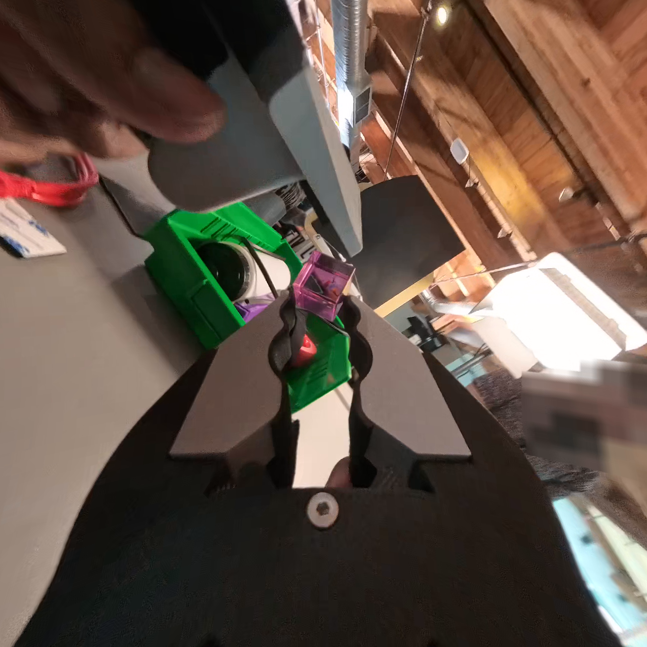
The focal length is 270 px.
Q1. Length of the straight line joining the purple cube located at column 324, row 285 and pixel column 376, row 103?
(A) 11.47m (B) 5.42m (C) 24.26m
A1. B

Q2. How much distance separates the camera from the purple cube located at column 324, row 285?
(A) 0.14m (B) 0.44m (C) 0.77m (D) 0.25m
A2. A

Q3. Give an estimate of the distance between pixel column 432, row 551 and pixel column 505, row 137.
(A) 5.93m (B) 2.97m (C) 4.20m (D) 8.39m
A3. C

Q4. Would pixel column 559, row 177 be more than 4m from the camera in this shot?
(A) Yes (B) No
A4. B

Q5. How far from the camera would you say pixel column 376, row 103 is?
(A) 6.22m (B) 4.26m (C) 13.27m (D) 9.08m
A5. B

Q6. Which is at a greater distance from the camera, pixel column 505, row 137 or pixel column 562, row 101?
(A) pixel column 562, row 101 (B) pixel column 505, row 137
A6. B

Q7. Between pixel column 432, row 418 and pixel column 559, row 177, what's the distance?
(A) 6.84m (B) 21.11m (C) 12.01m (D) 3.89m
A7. D

